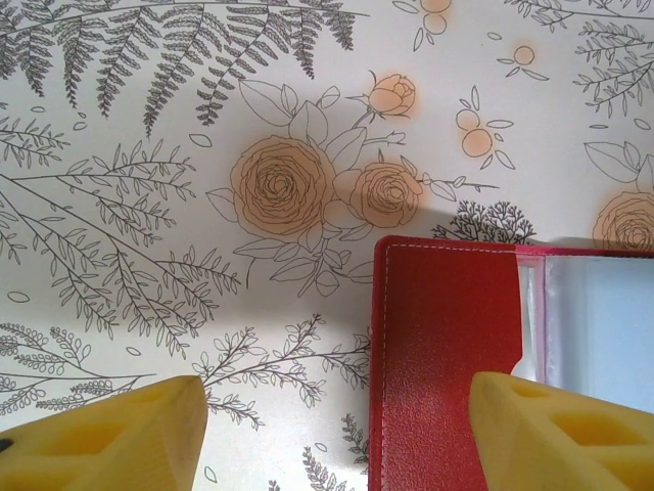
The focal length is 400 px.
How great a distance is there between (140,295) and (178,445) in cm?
8.5

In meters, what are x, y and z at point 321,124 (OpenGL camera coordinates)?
(-0.004, 0.048, -0.157)

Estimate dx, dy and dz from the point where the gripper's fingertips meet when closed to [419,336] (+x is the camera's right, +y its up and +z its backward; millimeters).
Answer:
(30, 2, -49)

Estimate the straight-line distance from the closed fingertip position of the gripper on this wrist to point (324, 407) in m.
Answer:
0.07

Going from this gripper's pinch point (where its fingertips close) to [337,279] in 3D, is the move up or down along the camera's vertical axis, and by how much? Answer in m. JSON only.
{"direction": "up", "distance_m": 0.021}

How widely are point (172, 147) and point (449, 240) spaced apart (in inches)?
4.41

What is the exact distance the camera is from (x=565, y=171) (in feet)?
0.53

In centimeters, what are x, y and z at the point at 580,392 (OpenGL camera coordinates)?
(10.0, -5.8, -15.8)

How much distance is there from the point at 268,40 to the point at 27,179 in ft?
0.35

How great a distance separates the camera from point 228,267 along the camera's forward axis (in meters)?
0.15

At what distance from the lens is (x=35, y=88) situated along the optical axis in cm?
15.2

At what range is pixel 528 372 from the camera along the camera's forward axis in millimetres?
157

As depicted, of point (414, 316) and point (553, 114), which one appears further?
point (553, 114)

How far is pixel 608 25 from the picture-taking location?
0.17 metres

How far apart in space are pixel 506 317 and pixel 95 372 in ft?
0.51

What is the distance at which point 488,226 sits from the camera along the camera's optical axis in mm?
159

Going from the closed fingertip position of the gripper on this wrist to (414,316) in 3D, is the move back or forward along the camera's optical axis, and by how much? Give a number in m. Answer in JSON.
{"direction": "forward", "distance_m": 0.048}

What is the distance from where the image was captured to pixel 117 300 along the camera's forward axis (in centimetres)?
15.0

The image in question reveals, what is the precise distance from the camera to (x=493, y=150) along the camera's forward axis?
160mm

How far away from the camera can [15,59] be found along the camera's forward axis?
0.498ft

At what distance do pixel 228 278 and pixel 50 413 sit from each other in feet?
0.27

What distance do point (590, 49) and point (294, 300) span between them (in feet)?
0.53

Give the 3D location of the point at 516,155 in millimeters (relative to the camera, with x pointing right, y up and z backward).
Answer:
(76, 37, -161)
